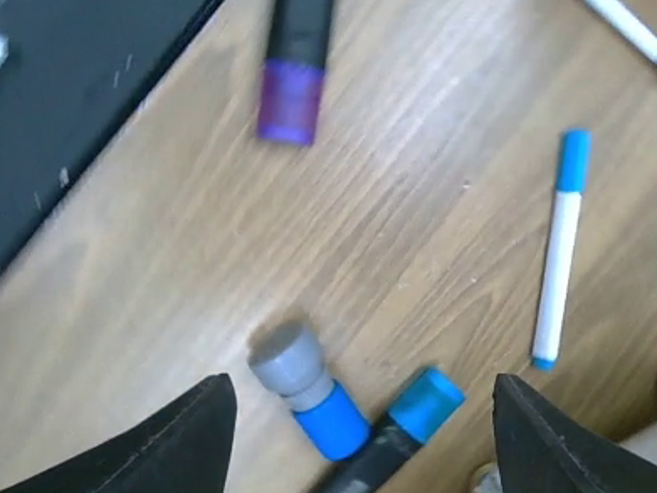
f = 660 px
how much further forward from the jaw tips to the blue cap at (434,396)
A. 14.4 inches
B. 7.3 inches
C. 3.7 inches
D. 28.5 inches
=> C
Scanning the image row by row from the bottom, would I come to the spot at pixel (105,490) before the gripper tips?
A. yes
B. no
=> A
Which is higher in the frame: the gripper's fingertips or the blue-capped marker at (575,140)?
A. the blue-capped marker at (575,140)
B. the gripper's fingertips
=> A
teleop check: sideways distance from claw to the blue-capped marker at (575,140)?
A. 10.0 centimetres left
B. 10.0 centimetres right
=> B
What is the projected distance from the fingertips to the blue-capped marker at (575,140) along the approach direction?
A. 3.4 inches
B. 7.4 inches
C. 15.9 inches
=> B
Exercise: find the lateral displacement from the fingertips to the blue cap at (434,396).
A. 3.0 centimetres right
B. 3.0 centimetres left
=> A
